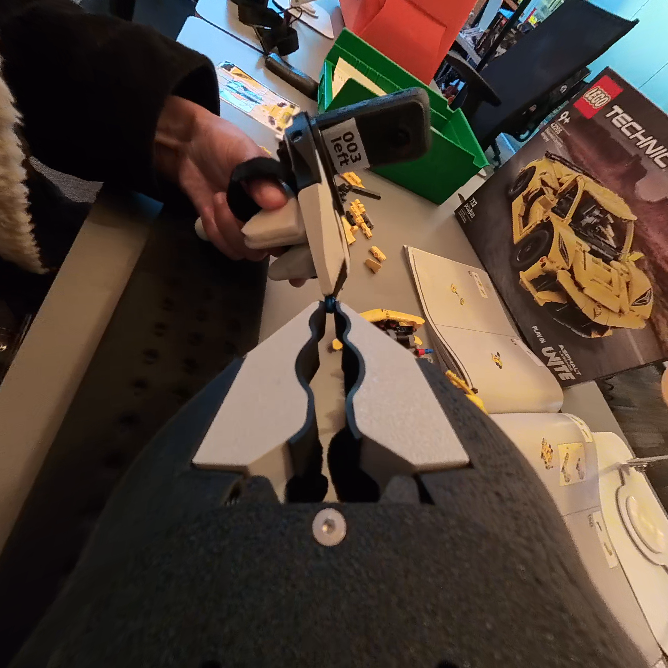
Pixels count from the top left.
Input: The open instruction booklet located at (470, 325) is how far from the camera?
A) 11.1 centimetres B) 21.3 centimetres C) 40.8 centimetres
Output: C)
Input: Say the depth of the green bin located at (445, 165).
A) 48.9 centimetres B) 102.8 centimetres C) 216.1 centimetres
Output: A)
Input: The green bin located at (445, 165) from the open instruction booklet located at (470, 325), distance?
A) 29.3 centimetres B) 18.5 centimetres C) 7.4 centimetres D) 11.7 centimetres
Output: A)
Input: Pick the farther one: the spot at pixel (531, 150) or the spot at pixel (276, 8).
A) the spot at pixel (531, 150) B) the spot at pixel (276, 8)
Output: B)
